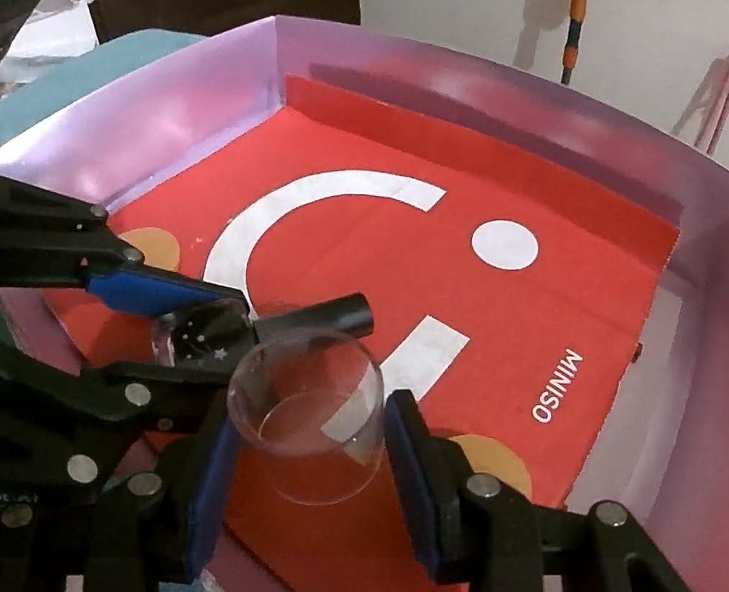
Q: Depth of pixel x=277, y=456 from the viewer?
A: Its depth is about 96 mm.
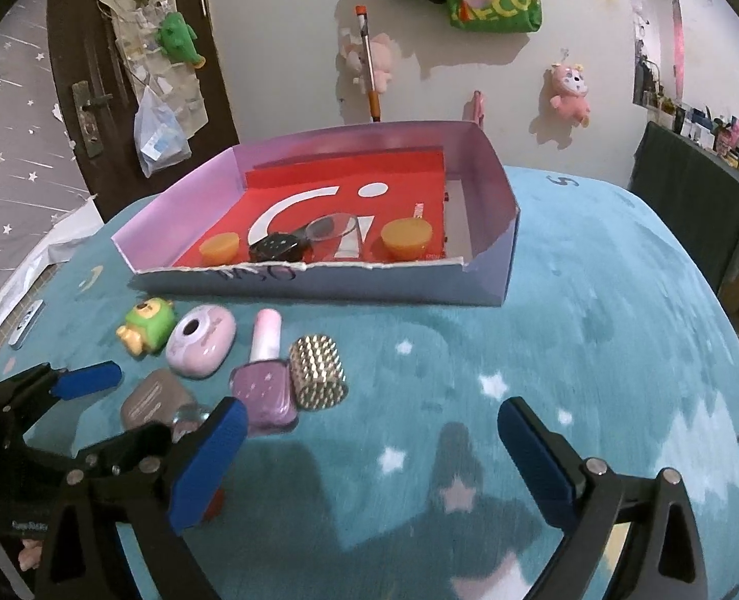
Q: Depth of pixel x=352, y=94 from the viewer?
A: Its depth is about 1048 mm.
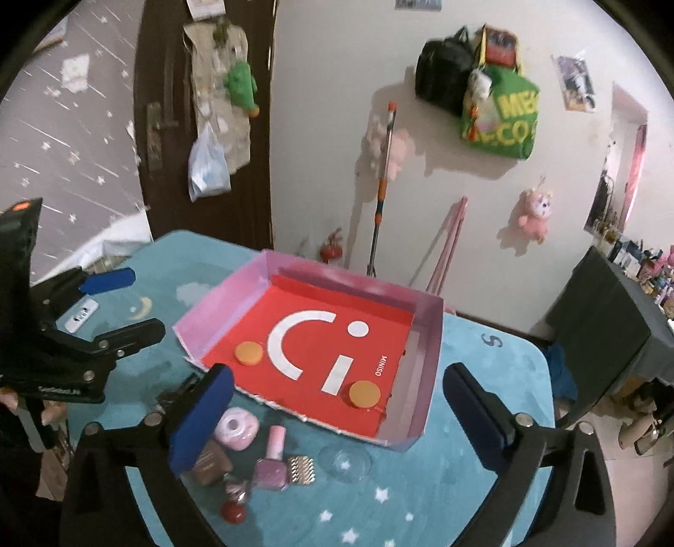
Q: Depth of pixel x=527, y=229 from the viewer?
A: Its depth is about 904 mm.
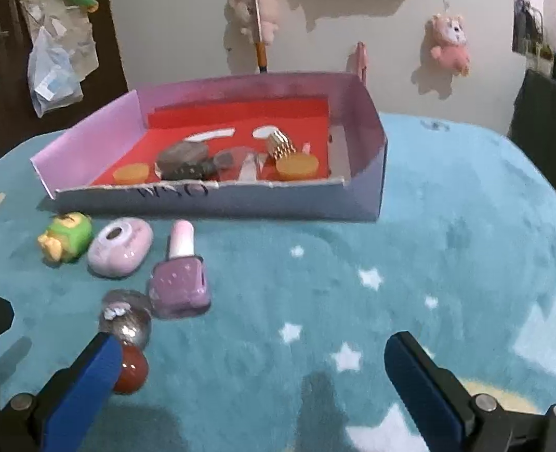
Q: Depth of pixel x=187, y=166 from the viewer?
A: Its depth is about 281 mm.
